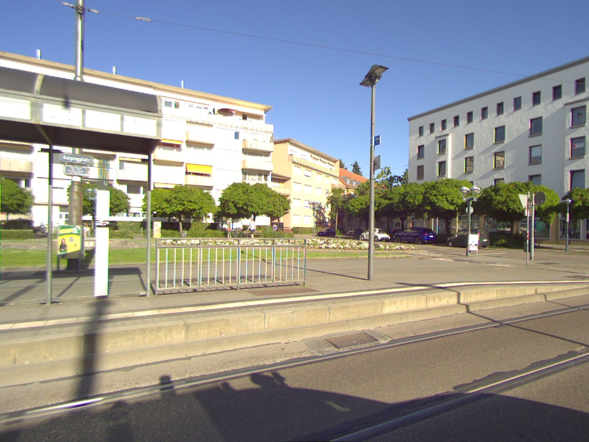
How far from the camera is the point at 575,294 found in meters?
7.73

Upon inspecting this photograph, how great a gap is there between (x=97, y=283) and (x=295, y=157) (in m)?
59.4

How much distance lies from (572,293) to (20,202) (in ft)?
115

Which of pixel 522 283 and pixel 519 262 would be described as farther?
pixel 519 262

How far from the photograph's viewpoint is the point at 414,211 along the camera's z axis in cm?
4841

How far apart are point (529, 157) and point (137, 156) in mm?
43987

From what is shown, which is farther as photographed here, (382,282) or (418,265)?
(418,265)

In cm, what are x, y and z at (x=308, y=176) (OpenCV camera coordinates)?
(273, -812, 6876)

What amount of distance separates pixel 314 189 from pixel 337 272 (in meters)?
62.4

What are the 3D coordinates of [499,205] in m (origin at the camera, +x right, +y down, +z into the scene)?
(18.64, -1.35, 31.67)

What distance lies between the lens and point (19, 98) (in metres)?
4.23

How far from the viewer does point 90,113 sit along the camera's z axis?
456 cm

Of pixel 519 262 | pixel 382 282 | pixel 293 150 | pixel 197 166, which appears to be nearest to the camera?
pixel 382 282

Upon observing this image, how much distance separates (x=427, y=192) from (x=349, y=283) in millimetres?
30573

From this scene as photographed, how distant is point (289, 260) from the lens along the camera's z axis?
537 inches

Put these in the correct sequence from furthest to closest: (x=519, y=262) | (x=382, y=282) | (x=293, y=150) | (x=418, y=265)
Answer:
1. (x=293, y=150)
2. (x=519, y=262)
3. (x=418, y=265)
4. (x=382, y=282)

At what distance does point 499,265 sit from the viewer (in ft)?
45.3

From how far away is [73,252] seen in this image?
33.6ft

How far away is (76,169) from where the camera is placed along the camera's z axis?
10318mm

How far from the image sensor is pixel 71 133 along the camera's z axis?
223 inches

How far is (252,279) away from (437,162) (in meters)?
48.2

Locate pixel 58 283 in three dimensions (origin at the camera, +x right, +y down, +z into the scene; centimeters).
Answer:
(-446, 114, 721)

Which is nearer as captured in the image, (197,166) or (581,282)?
(581,282)
